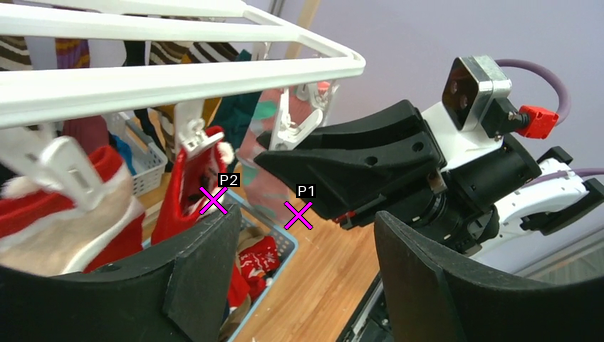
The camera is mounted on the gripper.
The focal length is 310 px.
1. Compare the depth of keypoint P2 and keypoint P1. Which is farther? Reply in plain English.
Between keypoint P2 and keypoint P1, the one lying at greater depth is keypoint P1.
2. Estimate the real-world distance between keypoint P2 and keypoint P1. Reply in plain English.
Keypoint P1 lies at a distance from keypoint P2 of about 59 cm.
